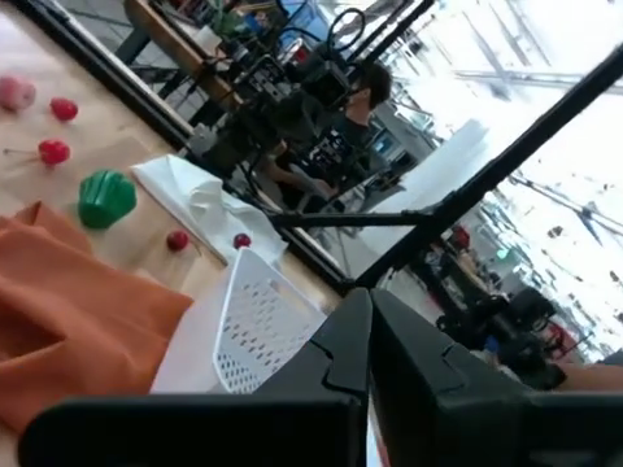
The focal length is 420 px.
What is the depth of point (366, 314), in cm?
8.8
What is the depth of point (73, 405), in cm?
3.5
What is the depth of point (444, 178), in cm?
425.3
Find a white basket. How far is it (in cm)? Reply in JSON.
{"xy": [255, 317], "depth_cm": 40.4}
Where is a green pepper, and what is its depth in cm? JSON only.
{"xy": [108, 188], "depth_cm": 38.2}
